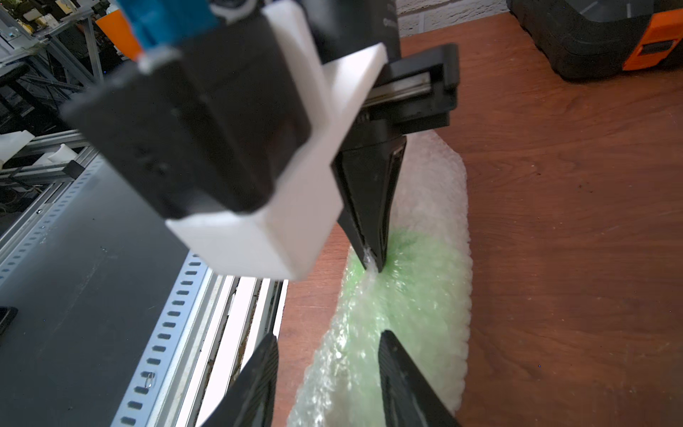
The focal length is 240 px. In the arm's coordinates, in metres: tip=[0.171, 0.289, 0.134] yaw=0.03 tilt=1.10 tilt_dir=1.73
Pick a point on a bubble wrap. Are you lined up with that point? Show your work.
Bubble wrap: pixel (432, 267)
Where the gripper would land, going straight down: (369, 369)
Gap right in the picture ≈ 0.052 m
Gap up in the picture ≈ 0.045 m
Picture right, in the arm's axes = (cos(yaw), sin(yaw)) = (cos(0.03), sin(0.03)) = (1.000, 0.030)
Picture up, in the arm's axes = (-sin(yaw), cos(yaw)) = (-0.030, 1.000)
Move = gap right × picture right + gap up × picture up = 0.052 × (1.000, 0.030) + 0.045 × (-0.030, 1.000) = (0.051, 0.047) m
Goal = tip + move = (0.171, 0.289) + (0.051, 0.047) = (0.222, 0.336) m
Distance to move = √(0.051² + 0.047²) = 0.069 m
Lined up (within 0.02 m)? 0.069 ≥ 0.02, so no
